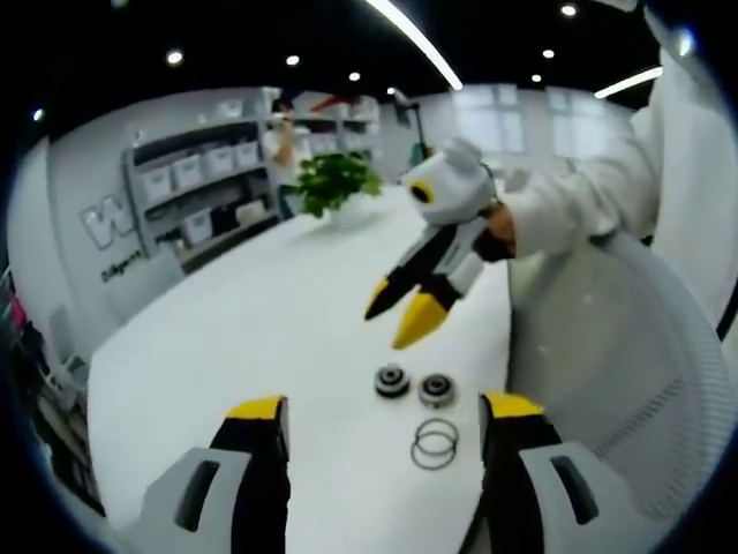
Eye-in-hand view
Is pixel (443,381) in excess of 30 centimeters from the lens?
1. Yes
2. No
2.
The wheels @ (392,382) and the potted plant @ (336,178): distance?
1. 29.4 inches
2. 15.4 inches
1.
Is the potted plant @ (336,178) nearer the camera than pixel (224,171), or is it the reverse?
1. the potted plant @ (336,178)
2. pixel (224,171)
1.
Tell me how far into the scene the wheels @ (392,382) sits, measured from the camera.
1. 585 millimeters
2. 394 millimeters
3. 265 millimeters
3.
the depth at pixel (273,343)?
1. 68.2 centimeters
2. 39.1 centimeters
2.
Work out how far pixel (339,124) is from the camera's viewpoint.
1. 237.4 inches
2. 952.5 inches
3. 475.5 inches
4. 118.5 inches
4.
